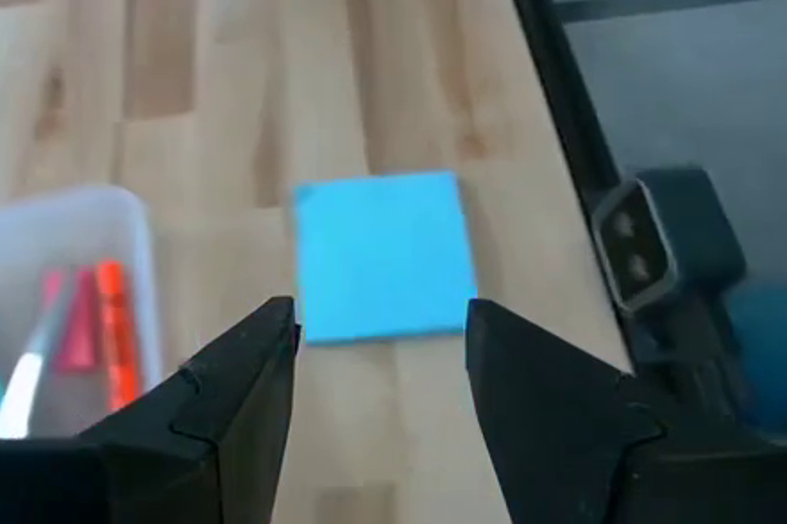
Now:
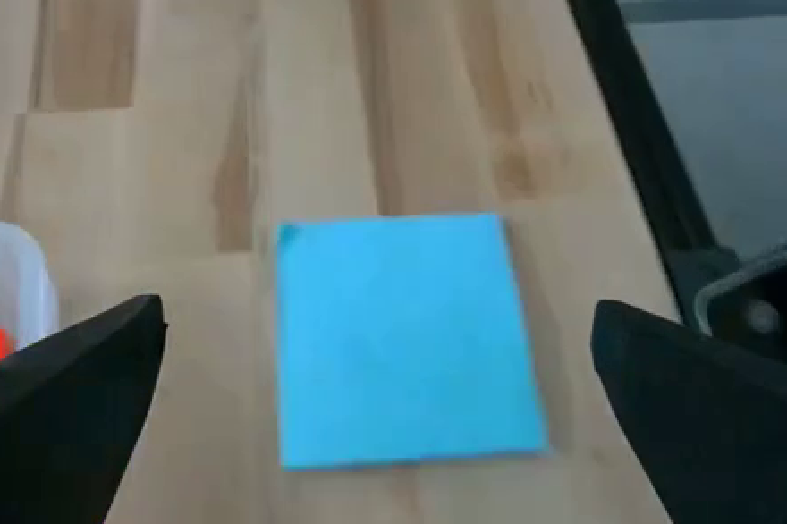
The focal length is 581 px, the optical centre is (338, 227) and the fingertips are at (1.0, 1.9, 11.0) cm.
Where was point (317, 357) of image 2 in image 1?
[325, 273]
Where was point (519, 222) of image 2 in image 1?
[470, 177]
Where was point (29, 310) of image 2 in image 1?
[136, 247]
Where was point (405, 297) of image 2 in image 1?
[385, 232]
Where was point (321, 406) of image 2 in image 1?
[328, 304]
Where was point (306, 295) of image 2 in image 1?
[318, 233]
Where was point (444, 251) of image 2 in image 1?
[413, 198]
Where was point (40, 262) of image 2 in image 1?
[141, 217]
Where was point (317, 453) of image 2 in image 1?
[326, 332]
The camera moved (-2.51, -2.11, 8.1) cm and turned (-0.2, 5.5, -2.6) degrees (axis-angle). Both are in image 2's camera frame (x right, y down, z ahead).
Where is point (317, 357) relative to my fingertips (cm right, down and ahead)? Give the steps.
In image 1: (325, 273)
Lens distortion: small
Without the rotation = (325, 273) rotated by (0.2, -5.5, 2.6) degrees = (267, 269)
Disparity in y = 269 − 357 = -88 px
Pixels from centre = 269 − 227 = 42 px
Depth = (focal length × move down − pixels from centre × move ahead) / disparity = (581 × (-2.11) − 42 × 8.1) / (-88) = (-1225.91 − 340.2) / (-88) = -1566.11 / (-88) = 17.8 cm
Right of the camera = (x − centre x) × depth / focal length = (317 − 338) × 17.8 / 581 = -0.6 cm
Down from the camera = (y − centre y) × depth / focal length = (357 − 227) × 17.8 / 581 = 4.0 cm
Offset = (right, down, depth) − fingertips = (-0.6, 4.0, 17.8) − (1.0, 1.9, 11.0) = (-1.6, 2.1, 6.8) cm
Between the fingers? no
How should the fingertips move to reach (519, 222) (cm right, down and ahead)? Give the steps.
In image 1: (470, 177)
Lens distortion: small
Without the rotation = (470, 177) rotated by (0.2, -5.5, 2.6) degrees = (415, 181)
Disparity in x = 415 − 519 = -104 px
Pixels from centre = 415 − 338 = 77 px
Depth = (focal length × move right − pixels from centre × move ahead) / disparity = (581 × (-2.51) − 77 × 8.1) / (-104) = (-1458.31 − 623.7) / (-104) = -2082.01 / (-104) = 20.0 cm
Right of the camera = (x − centre x) × depth / focal length = (519 − 338) × 20.0 / 581 = 6.2 cm
Down from the camera = (y − centre y) × depth / focal length = (222 − 227) × 20.0 / 581 = -0.2 cm
Offset = (right, down, depth) − fingertips = (6.2, -0.2, 20.0) − (1.0, 1.9, 11.0) = (5.2, -2.1, 9.0) cm
Between the fingers? no
